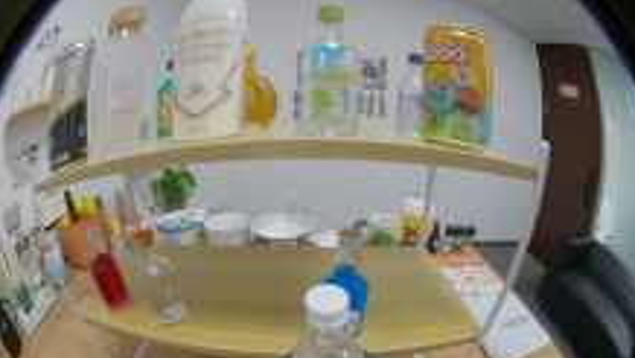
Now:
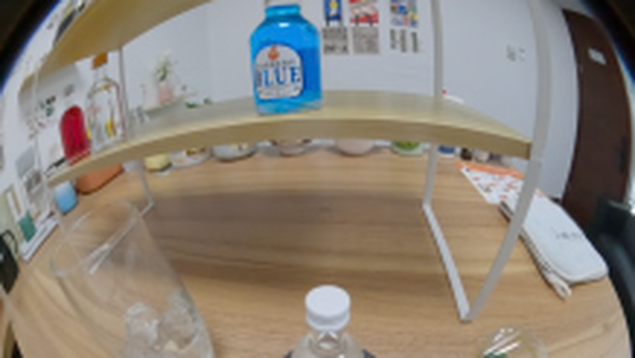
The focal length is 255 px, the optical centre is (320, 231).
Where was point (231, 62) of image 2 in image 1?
hidden
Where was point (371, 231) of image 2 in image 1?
hidden
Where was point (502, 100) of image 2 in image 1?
hidden
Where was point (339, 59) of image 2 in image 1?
hidden
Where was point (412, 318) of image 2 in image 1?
out of view
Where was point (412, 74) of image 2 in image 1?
hidden
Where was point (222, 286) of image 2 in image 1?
out of view
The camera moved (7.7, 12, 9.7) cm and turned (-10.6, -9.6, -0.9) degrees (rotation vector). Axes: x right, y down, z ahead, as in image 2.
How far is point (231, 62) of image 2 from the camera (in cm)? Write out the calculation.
In image 1: hidden, so can't triangulate
Estimated depth ≈ 158.5 cm
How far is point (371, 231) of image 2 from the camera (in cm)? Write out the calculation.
In image 1: hidden, so can't triangulate
Estimated depth ≈ 30.5 cm
